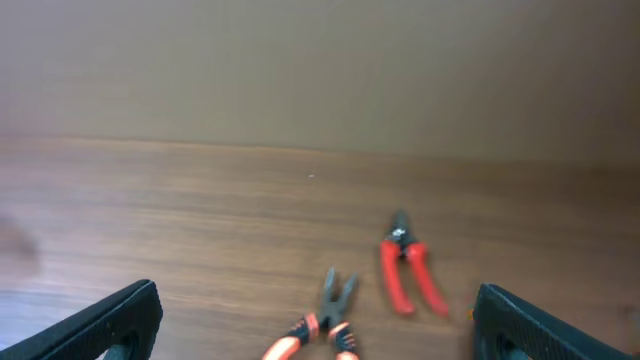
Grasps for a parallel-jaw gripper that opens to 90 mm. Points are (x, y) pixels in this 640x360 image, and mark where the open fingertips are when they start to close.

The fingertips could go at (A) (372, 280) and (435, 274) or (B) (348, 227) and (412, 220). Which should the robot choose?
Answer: A

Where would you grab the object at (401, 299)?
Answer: [[371, 253], [432, 253]]

